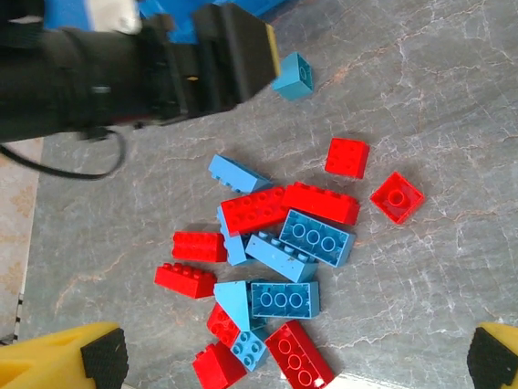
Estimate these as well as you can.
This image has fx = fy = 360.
Hey, the gripper's getting a bit close to the small red studded plastic brick at (398,198) — which way should it scoot sideways to back off?
[a] right
[b] left
Answer: b
Which sideways move, left or right, gets the gripper away from the light blue brick at (325,243)?
[a] right
[b] left
Answer: b
